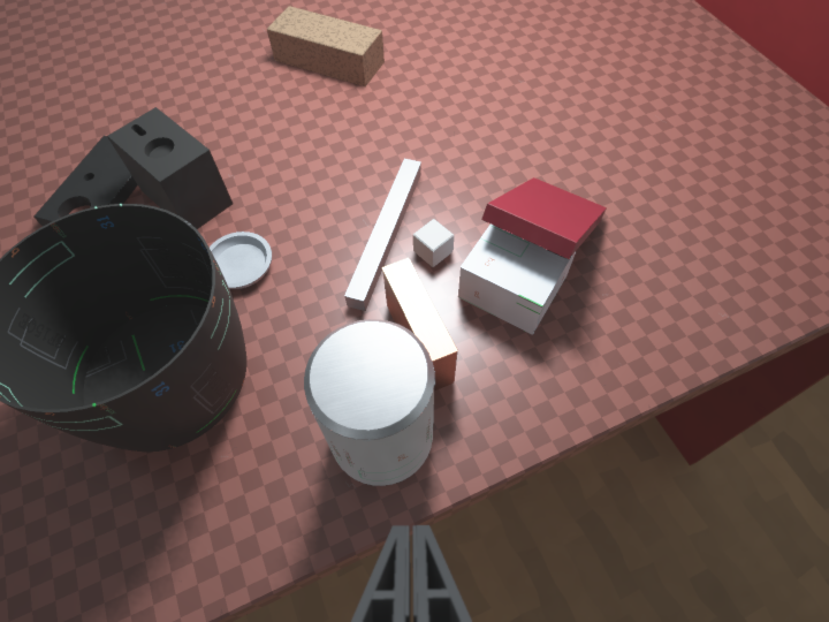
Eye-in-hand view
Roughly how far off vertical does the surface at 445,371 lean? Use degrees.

~0°

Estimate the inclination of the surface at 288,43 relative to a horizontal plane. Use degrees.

~90°

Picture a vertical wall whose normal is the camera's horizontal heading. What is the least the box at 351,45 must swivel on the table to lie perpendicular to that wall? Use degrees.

~64°

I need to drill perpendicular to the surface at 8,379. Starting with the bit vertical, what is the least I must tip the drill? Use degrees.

~87°

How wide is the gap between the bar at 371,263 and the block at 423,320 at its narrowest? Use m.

~0.015 metres

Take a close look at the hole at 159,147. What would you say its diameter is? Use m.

~0.025 metres

